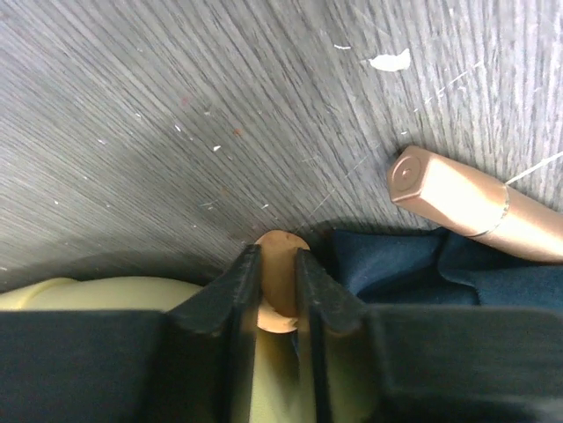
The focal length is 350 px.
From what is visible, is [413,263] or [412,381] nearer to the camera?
[412,381]

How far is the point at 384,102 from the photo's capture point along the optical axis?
94 millimetres

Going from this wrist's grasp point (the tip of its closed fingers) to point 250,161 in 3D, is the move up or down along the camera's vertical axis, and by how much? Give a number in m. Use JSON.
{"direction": "up", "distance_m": 0.034}

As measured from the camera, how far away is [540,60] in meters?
0.083

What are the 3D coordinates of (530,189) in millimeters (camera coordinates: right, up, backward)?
(90, 8, -124)

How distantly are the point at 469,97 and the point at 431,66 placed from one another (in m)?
0.016

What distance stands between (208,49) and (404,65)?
0.158 feet

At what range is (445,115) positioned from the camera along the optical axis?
3.83 inches

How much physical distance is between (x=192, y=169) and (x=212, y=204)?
2.1 centimetres

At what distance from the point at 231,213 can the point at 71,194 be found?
0.063 m

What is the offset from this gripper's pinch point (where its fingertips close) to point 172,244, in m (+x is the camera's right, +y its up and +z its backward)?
(-0.050, 0.002, -0.016)

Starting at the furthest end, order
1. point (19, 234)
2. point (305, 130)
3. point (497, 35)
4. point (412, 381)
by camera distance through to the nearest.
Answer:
point (19, 234) > point (305, 130) > point (497, 35) > point (412, 381)

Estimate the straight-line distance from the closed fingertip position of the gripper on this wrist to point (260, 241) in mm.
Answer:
9

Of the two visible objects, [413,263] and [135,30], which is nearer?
[135,30]

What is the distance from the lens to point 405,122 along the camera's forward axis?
100 mm

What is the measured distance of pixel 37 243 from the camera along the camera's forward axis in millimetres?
170

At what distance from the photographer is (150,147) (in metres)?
0.112

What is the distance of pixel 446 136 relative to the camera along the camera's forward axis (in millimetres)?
104

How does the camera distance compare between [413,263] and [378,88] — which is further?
[413,263]

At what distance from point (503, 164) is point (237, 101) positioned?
0.089m

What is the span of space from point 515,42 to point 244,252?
0.337ft

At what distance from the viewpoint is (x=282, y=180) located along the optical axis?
123 millimetres

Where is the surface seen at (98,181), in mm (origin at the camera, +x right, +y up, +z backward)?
(-68, 12, -127)

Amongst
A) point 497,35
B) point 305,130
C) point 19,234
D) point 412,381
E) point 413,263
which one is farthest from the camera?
point 19,234

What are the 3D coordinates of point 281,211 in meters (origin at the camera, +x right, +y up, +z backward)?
(0.000, 0.000, -0.140)

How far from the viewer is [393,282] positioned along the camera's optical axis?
13.9 cm

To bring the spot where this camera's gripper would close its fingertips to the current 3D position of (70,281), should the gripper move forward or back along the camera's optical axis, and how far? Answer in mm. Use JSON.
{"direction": "forward", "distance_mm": 39}
